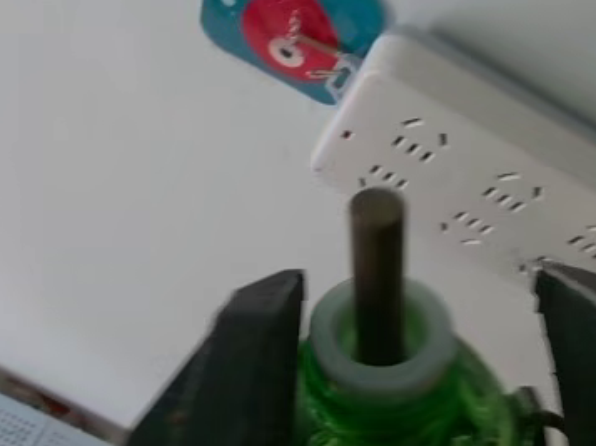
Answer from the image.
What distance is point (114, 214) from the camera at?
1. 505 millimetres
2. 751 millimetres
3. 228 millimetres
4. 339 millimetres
1
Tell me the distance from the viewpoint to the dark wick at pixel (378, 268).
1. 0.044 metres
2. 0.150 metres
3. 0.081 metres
3
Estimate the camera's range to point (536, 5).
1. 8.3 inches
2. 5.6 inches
1
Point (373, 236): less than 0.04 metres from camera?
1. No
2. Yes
1
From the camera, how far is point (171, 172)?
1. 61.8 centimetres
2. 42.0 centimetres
2
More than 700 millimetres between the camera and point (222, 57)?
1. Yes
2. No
2
